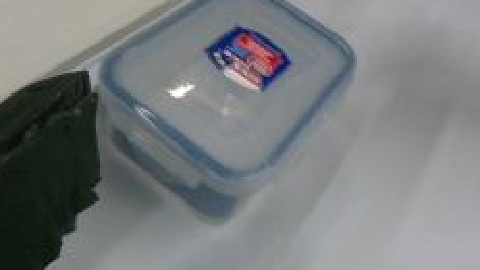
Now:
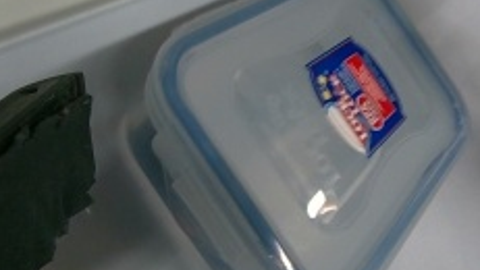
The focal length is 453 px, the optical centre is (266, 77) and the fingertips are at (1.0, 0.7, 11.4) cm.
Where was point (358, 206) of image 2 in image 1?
[260, 121]
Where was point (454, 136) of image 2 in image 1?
[342, 66]
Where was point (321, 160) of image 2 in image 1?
[224, 100]
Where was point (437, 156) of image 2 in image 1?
[327, 83]
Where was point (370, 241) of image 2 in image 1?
[274, 140]
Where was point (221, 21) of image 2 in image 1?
[138, 40]
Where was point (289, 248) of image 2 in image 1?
[209, 152]
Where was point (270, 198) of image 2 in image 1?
[189, 126]
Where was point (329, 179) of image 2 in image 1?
[232, 109]
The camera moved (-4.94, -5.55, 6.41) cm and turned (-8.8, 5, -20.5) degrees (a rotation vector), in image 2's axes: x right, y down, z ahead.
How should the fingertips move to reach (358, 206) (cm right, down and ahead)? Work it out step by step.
In image 1: (260, 121)
Lens distortion: small
With the camera's turn undone = (260, 121) rotated by (8.8, -5, 20.5) degrees = (218, 41)
Parallax in y = 41 - 206 = -165 px
Pixels from centre = 41 - 77 = -36 px
Depth = (focal length * move down - pixels from centre * move ahead) / parallax = (453 * (-5.55) - (-36) * 6.41) / (-165) = (-2514.15 - (-230.76)) / (-165) = -2283.39 / (-165) = 13.8 cm
Right of the camera = (x - centre x) * depth / focal length = (358 - 266) * 13.8 / 453 = 2.8 cm
Down from the camera = (y - centre y) * depth / focal length = (206 - 77) * 13.8 / 453 = 3.9 cm
Offset = (right, down, depth) - fingertips = (2.8, 3.9, 13.8) - (1.0, 0.7, 11.4) = (1.8, 3.2, 2.4) cm
Between the fingers? no
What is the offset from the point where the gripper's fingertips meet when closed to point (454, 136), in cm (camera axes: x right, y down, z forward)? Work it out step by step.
In image 1: (342, 66)
Lens distortion: small
With the camera's turn undone = (342, 66) rotated by (8.8, -5, 20.5) degrees = (315, 18)
Parallax in x = 315 - 454 = -139 px
Pixels from centre = 315 - 266 = 49 px
Depth = (focal length * move right - pixels from centre * move ahead) / parallax = (453 * (-4.94) - 49 * 6.41) / (-139) = (-2237.82 - 314.09) / (-139) = -2551.91 / (-139) = 18.4 cm
Right of the camera = (x - centre x) * depth / focal length = (454 - 266) * 18.4 / 453 = 7.6 cm
Down from the camera = (y - centre y) * depth / focal length = (136 - 77) * 18.4 / 453 = 2.4 cm
Offset = (right, down, depth) - fingertips = (7.6, 2.4, 18.4) - (1.0, 0.7, 11.4) = (6.6, 1.7, 7.0) cm
Between the fingers? no
